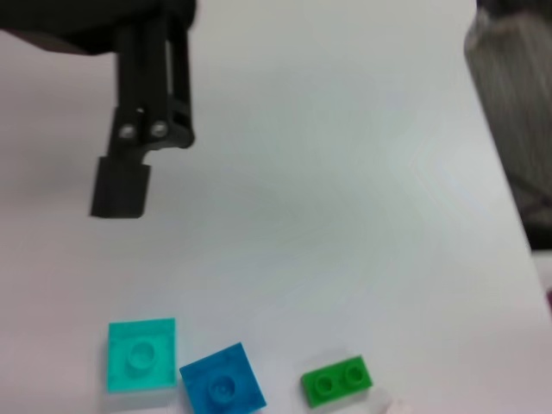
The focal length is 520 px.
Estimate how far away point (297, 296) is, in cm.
27.7
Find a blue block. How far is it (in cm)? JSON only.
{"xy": [221, 384], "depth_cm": 24.6}
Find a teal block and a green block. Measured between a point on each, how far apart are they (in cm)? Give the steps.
Teal block: pixel (141, 347), depth ≈ 25.1 cm
Green block: pixel (336, 381), depth ≈ 25.2 cm
Difference in the image plane ≈ 9.5 cm
Depth difference = 25.2 - 25.1 = 0.1 cm
Straight-line distance = sqrt(difference in the image plane^2 + depth difference^2) = sqrt(9.5^2 + 0.1^2) = 9.5 cm
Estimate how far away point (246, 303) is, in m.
0.273
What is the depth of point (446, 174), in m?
0.318
